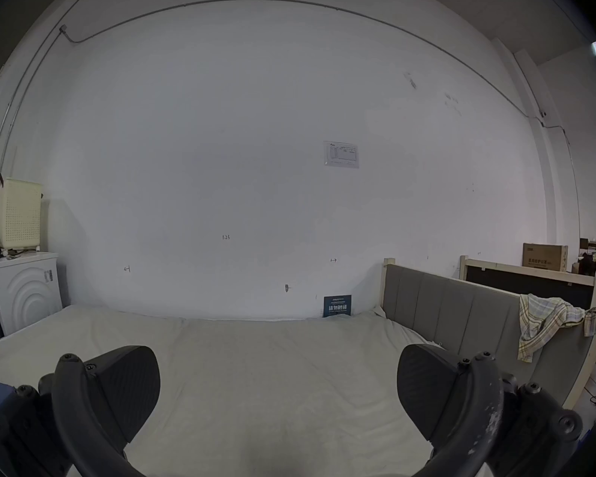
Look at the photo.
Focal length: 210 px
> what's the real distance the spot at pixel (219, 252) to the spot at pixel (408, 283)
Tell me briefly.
About 1000mm, straight-line.
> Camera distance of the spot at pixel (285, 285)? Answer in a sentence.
It's roughly 1173mm from the lens.
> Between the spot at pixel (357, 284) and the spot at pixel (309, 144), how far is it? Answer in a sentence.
My estimate is 888mm.
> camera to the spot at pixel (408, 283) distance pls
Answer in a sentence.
It's about 963mm away.
